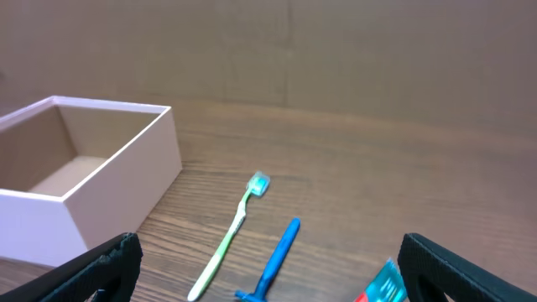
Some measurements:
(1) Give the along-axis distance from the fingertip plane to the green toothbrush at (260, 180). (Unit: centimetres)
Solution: 26.0
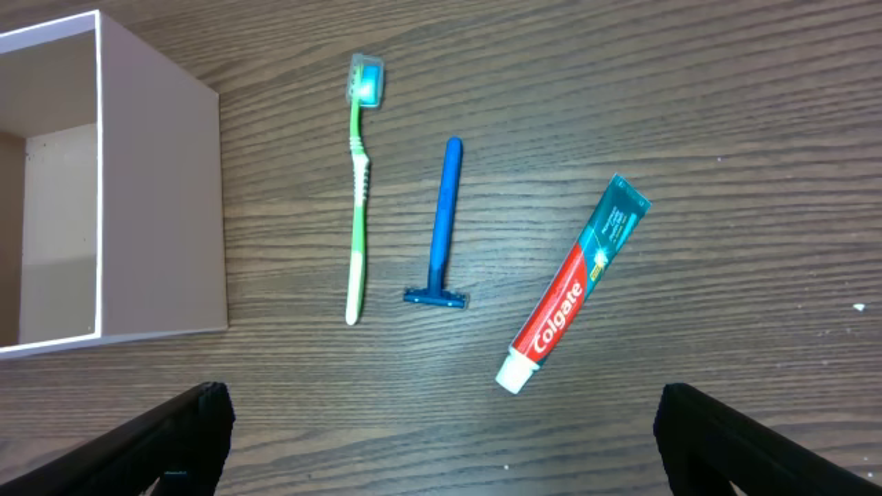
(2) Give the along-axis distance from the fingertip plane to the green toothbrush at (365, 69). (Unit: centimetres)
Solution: 27.1
